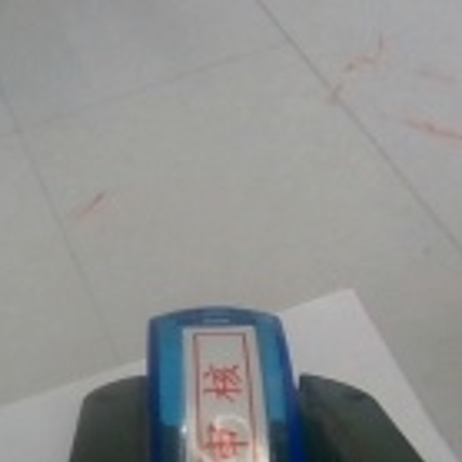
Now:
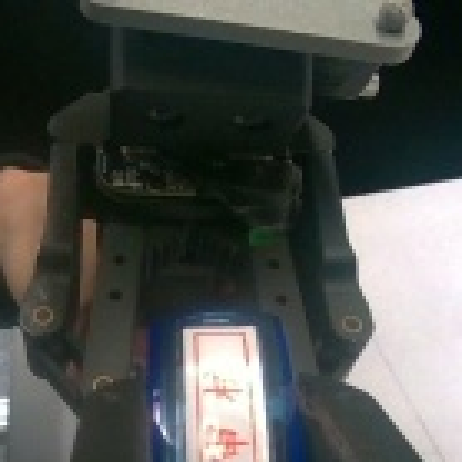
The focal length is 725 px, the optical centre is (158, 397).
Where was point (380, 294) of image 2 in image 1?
out of view
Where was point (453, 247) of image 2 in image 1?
out of view
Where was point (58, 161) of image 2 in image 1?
out of view
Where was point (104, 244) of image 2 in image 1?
out of view
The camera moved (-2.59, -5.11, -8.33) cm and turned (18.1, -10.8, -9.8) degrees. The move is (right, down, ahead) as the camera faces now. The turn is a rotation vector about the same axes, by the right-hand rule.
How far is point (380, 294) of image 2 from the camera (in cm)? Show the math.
In image 1: out of view, so can't triangulate
Depth by eye ≈ 41.8 cm
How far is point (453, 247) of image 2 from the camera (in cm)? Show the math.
In image 1: out of view, so can't triangulate
Depth by eye ≈ 44.5 cm
